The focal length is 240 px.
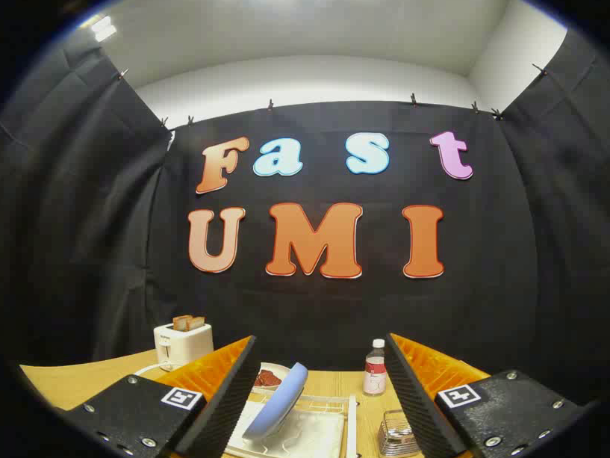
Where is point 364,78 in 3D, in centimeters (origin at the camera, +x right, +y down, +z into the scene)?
(43.7, -135.2, 152.5)

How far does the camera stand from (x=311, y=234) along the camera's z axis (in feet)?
2.86

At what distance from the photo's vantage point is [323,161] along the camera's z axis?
3.152ft

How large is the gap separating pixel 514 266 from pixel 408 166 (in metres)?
0.64

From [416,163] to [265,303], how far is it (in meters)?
0.86

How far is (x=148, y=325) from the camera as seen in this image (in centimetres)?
83.2

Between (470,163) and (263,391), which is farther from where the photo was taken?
(470,163)

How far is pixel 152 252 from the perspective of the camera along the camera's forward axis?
3.122ft

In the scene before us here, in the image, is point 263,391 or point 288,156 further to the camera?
point 288,156

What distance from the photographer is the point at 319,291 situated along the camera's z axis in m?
0.81

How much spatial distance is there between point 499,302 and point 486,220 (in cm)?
37.3

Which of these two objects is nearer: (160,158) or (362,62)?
(160,158)

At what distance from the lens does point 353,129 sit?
0.99 meters

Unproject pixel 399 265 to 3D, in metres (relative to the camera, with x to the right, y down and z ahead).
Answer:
(0.322, 0.143, 0.789)

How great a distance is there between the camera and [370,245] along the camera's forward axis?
0.83 metres

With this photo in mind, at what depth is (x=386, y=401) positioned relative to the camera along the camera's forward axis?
42.5cm

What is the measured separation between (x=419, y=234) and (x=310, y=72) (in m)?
1.70

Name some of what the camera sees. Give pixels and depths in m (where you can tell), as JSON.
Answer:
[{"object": "white toaster", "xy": [183, 341], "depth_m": 0.518}, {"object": "white wire dish rack", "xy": [325, 438]}, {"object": "small metal wire basket", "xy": [398, 438]}, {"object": "shallow ceramic-looking plate", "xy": [277, 400]}, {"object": "white cap", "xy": [378, 344], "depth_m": 0.504}]
